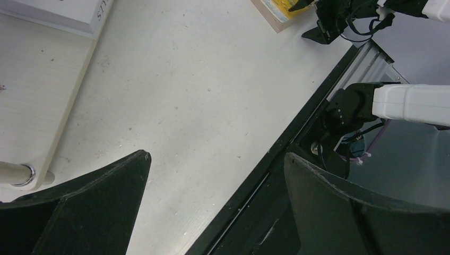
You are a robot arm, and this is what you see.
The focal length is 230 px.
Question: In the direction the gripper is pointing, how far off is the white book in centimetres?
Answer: About 26.1 cm.

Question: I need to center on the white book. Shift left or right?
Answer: Left.

